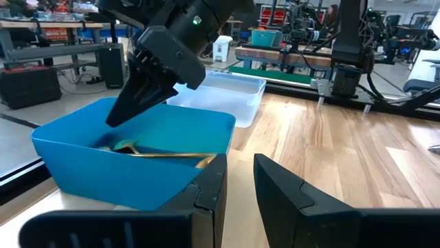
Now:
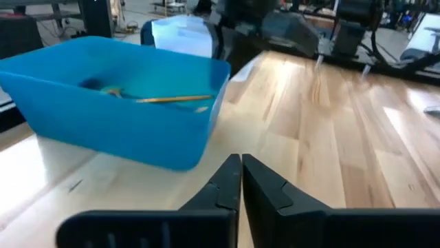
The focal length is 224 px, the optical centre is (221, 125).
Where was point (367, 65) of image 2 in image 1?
[367, 104]
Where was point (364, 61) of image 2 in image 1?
[364, 101]
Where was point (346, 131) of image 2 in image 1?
[350, 174]
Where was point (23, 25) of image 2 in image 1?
[45, 75]
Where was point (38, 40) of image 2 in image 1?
[57, 88]
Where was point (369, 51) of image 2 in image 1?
[367, 91]
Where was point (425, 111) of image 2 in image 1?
[429, 149]
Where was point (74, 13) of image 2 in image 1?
[91, 61]
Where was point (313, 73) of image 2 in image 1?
[314, 115]
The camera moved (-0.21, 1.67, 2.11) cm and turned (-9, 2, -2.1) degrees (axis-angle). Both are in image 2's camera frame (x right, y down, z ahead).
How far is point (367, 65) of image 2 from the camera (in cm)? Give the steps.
Same point in image 1: (367, 104)
Lens distortion: small
Corrected for the turn = (367, 104) rotated by (9, -2, 2.1) degrees = (361, 74)
Parallax in y = 74 - 65 = 9 px, too small to triangulate
Estimated depth ~ 51.6 cm
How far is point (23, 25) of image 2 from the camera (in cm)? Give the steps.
Same point in image 1: (45, 75)
Lens distortion: small
Corrected for the turn = (45, 75) rotated by (9, -2, 2.1) degrees = (25, 27)
Parallax in x = 25 - 23 = 2 px, too small to triangulate
Estimated depth ~ 229.6 cm
